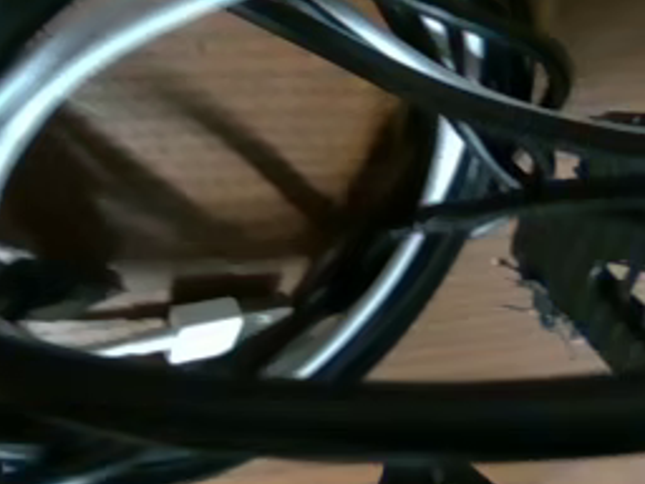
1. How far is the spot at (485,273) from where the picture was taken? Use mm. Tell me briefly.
Depth: 209 millimeters.
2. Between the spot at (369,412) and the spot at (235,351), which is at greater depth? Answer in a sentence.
My answer is the spot at (235,351).
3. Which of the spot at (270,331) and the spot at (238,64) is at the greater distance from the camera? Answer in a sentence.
My answer is the spot at (270,331).
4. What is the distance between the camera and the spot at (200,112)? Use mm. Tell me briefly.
Estimated at 140 millimeters.
